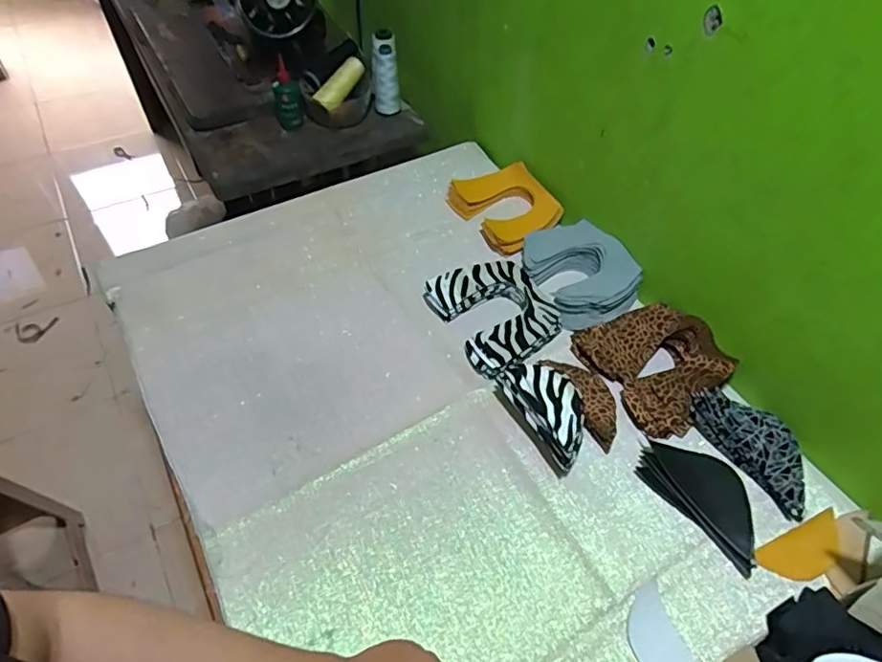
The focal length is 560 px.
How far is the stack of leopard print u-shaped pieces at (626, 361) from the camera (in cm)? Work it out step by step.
Edge pixels: (593, 326), (685, 433)
Physical size ≈ 16.7 cm
Size in the image = √((685 − 593)² + (433 − 326)²) = 141 px
Distance from the camera = focal length × physical size ÷ size in the image = 560 × 16.7 ÷ 141 = 66.3 cm
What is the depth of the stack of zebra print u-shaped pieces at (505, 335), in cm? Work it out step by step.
Edge pixels: (454, 268), (523, 362)
Physical size ≈ 14.8 cm
Size in the image = √((523 − 454)² + (362 − 268)²) = 117 px
Distance from the camera = focal length × physical size ÷ size in the image = 560 × 14.8 ÷ 117 = 70.8 cm
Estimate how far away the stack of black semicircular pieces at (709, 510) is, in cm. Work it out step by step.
Edge pixels: (639, 456), (755, 566)
Physical size ≈ 16.4 cm
Size in the image = √((755 − 639)² + (566 − 456)²) = 160 px
Distance from the camera = focal length × physical size ÷ size in the image = 560 × 16.4 ÷ 160 = 57.4 cm
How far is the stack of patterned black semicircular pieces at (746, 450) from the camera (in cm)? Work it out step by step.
Edge pixels: (692, 398), (804, 507)
Physical size ≈ 16.8 cm
Size in the image = √((804 − 692)² + (507 − 398)²) = 156 px
Distance from the camera = focal length × physical size ÷ size in the image = 560 × 16.8 ÷ 156 = 60.3 cm
